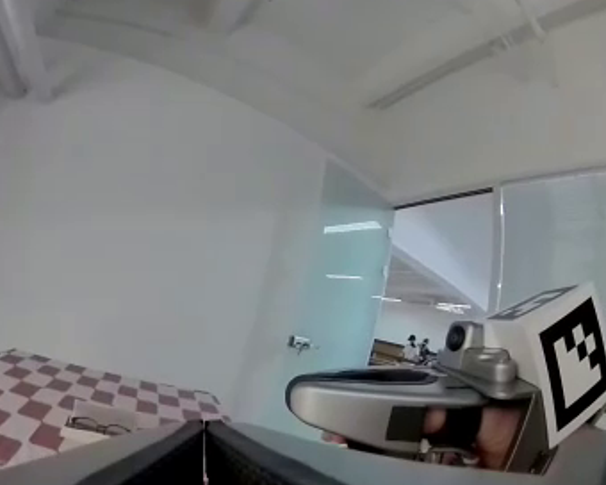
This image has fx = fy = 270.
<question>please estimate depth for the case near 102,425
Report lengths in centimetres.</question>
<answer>38.0cm.</answer>
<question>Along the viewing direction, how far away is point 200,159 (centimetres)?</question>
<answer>159.6cm.</answer>
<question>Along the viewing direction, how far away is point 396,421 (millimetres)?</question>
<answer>124mm.</answer>
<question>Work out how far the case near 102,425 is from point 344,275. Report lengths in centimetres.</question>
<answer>193.8cm.</answer>
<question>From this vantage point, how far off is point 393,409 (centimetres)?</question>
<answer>12.6cm.</answer>
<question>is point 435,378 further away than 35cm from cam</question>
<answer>No.</answer>
